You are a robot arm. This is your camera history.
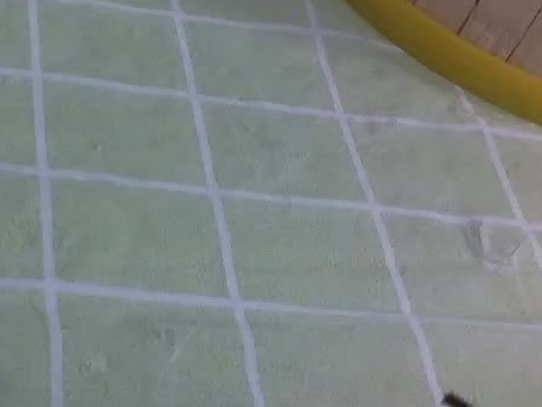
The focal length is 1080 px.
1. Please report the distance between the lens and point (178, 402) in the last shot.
It's 10.2 in away.
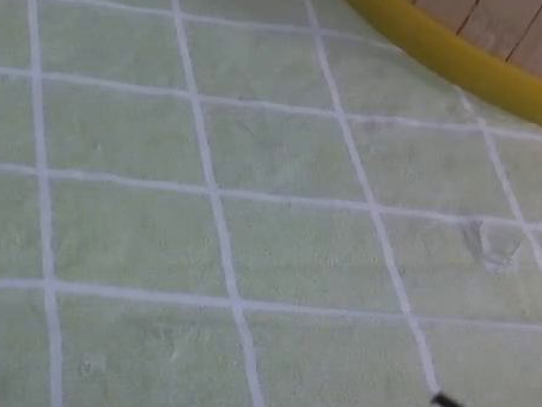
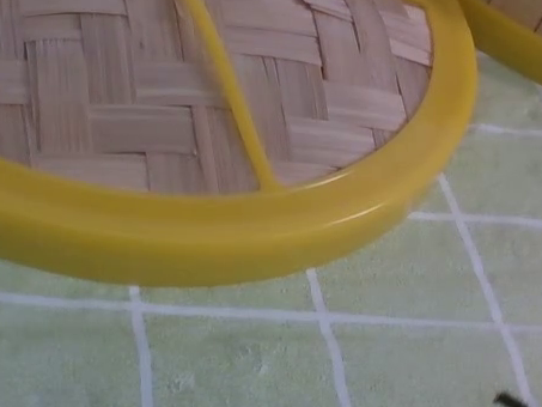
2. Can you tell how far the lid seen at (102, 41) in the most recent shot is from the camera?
Looks like 12.0 in.
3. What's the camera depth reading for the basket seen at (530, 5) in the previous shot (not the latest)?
Looks like 14.5 in.
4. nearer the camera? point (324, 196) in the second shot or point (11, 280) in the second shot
Point (11, 280) in the second shot sits closer.
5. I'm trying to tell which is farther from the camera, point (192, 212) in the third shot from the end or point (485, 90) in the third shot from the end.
point (485, 90) in the third shot from the end
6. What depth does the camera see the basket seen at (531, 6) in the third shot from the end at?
Looks like 14.5 in.
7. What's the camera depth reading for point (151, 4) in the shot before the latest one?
It's roughly 14.5 in from the lens.
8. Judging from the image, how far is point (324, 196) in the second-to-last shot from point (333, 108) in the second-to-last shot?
Best guess: 1.7 in.
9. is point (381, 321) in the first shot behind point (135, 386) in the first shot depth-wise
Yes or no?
Yes
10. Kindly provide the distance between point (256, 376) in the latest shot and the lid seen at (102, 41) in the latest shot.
That's roughly 4.1 in.
